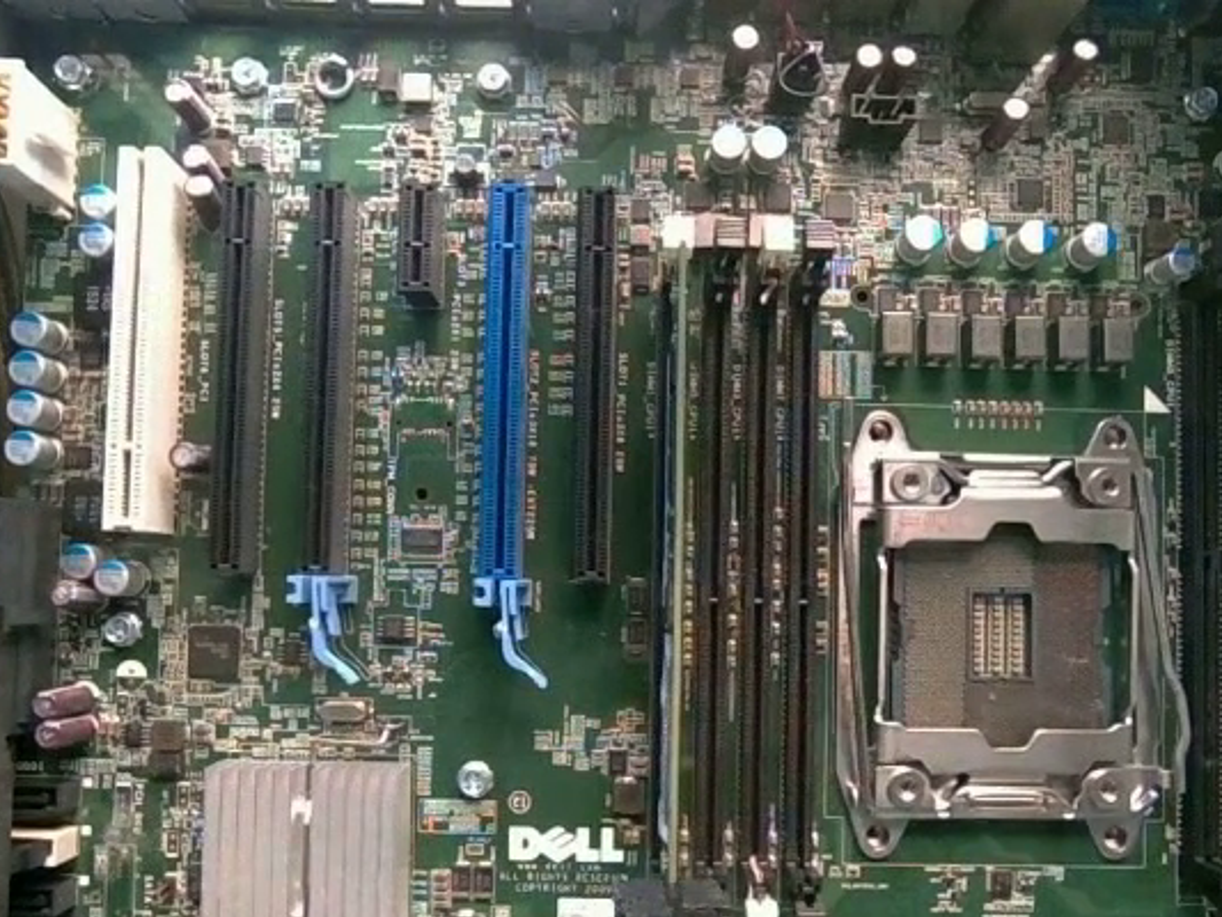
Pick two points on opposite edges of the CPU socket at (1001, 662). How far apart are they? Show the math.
Actual span ≈ 8.4 cm
Opposite edges: (1001, 457), (1001, 817)
Span in pixels = 817 - 457 = 360 px
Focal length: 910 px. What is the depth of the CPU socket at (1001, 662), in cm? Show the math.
Distance from the camera = focal length · actual span / span in pixels = 910 · 8.4 / 360 = 21.2 cm
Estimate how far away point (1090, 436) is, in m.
0.22
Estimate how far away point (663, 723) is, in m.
0.19
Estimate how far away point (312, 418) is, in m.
0.20
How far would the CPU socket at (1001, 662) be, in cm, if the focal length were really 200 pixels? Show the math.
Distance from the camera = focal length · actual span / span in pixels = 200 · 8.4 / 360 = 4.7 cm
